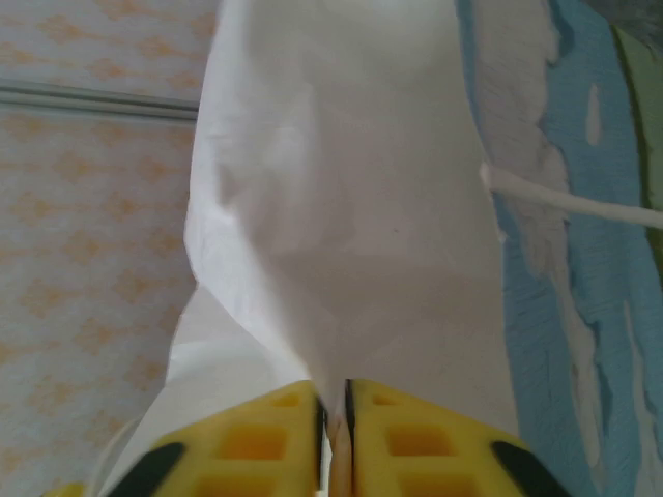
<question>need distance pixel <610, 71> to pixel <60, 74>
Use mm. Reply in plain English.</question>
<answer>Around 765 millimeters.</answer>
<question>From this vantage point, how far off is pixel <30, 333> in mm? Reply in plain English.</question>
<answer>Somewhere near 585 millimeters.</answer>
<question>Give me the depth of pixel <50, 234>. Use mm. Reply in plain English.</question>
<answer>It's about 633 millimeters away.</answer>
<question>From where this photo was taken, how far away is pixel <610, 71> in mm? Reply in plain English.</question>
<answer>Depth: 187 millimeters.</answer>
